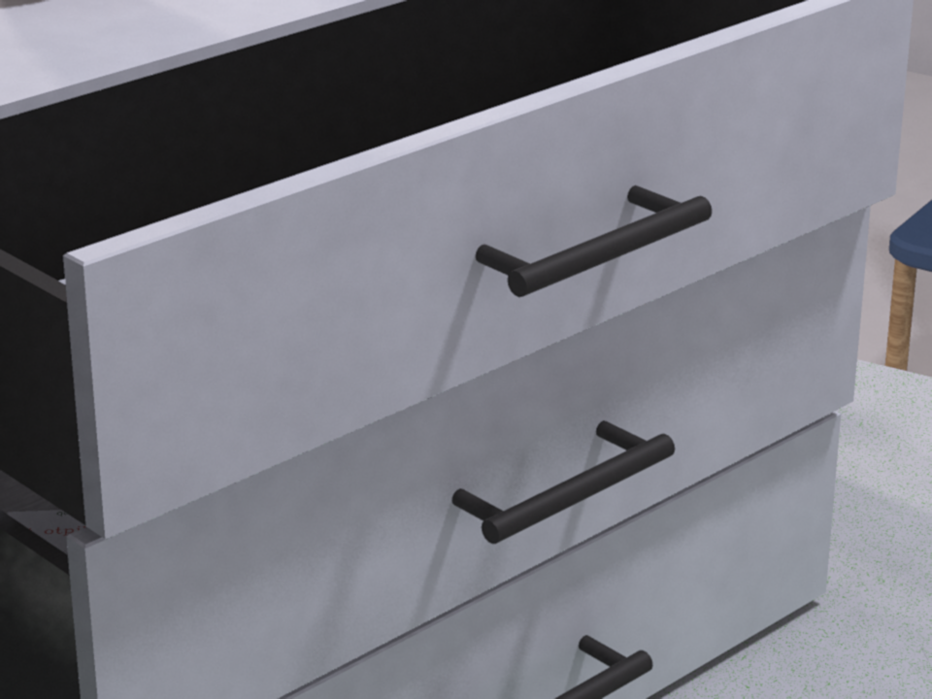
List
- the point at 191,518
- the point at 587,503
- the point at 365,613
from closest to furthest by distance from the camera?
the point at 191,518 < the point at 365,613 < the point at 587,503

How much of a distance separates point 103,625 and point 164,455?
0.247 feet

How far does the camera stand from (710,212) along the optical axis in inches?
38.17

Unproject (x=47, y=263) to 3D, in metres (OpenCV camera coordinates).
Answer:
(-0.183, -0.037, 1.015)

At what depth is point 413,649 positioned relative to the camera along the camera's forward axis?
102.1 cm

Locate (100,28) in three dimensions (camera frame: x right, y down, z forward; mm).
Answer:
(-155, -136, 987)

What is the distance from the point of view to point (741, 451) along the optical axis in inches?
44.67

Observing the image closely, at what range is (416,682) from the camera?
3.378ft

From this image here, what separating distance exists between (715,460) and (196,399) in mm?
350

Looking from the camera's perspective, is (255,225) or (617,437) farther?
(617,437)

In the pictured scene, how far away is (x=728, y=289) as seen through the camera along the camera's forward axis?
3.550 feet

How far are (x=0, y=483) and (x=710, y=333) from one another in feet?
1.093

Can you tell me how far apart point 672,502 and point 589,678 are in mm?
94

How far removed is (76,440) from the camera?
2.755ft

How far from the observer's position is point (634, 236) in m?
0.941

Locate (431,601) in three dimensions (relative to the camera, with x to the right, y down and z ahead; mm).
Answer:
(-15, 109, 1007)

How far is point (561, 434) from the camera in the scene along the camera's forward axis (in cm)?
103.1

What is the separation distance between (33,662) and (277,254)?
0.201 m

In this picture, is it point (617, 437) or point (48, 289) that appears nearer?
point (48, 289)

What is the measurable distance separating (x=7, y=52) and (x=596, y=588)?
372 millimetres

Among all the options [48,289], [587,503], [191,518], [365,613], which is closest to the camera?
[48,289]

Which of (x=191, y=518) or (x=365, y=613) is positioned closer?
(x=191, y=518)

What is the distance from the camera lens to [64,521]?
1.025 m
